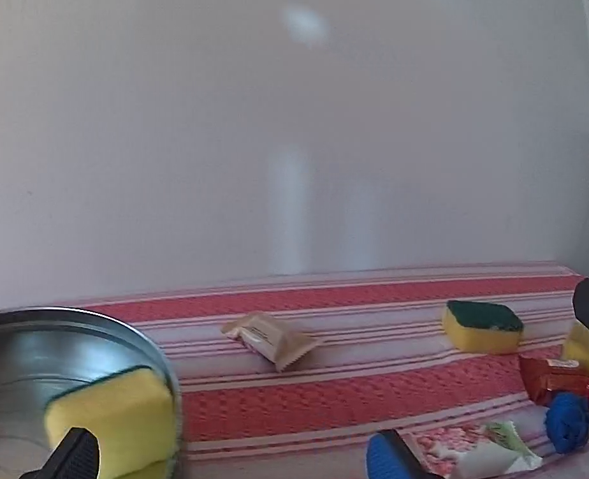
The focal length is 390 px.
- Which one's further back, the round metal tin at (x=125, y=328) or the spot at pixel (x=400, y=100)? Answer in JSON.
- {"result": "spot at pixel (x=400, y=100)"}
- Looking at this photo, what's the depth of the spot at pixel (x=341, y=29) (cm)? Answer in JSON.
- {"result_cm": 41.7}
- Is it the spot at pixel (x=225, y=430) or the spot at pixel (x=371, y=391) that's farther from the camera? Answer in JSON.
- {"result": "spot at pixel (x=371, y=391)"}
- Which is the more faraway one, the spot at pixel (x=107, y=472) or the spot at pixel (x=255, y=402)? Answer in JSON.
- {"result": "spot at pixel (x=255, y=402)"}
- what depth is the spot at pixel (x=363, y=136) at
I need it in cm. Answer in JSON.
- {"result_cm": 45.8}
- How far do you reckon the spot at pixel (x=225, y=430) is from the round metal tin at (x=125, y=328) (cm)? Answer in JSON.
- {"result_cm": 8.9}
